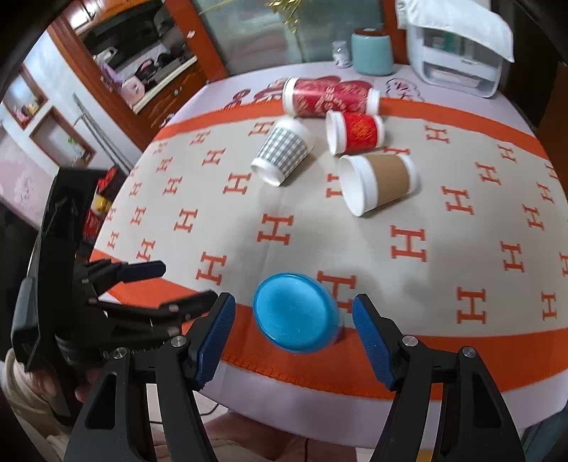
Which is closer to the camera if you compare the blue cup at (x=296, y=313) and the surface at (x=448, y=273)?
blue cup at (x=296, y=313)
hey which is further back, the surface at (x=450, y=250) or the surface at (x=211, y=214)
surface at (x=211, y=214)
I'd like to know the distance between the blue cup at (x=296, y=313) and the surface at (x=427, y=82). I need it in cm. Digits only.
62.5
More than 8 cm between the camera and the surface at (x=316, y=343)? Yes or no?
Yes.
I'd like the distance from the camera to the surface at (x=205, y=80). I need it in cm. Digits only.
146.8
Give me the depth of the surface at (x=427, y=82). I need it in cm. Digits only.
36.9
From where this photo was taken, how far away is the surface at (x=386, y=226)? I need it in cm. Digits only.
25.5
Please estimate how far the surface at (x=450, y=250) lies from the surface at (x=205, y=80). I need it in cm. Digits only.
219.4
